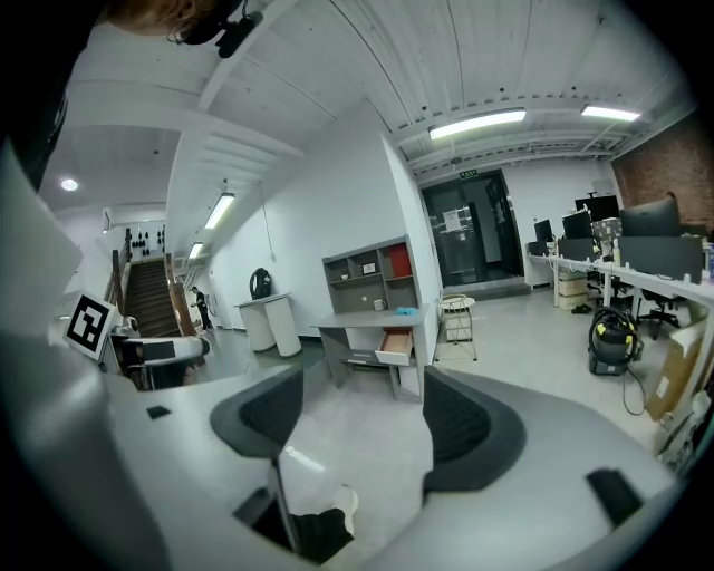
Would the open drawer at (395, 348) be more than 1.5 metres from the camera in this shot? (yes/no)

No.

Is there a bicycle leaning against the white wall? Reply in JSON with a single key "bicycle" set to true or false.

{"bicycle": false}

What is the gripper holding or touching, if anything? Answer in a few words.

Nothing, it's empty

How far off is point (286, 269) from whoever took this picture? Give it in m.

2.30 metres.

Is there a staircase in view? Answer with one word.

Yes

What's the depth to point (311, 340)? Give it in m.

2.37 metres.

